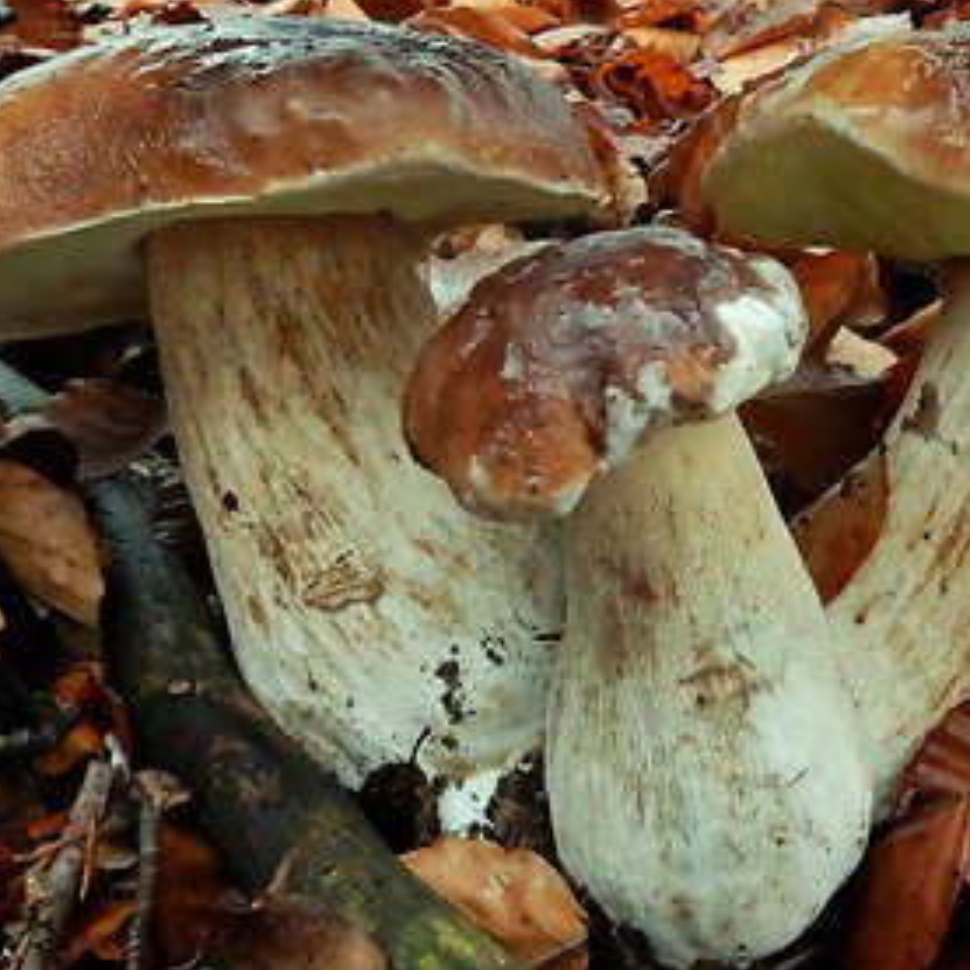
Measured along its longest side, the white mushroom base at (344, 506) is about 5.8 in.
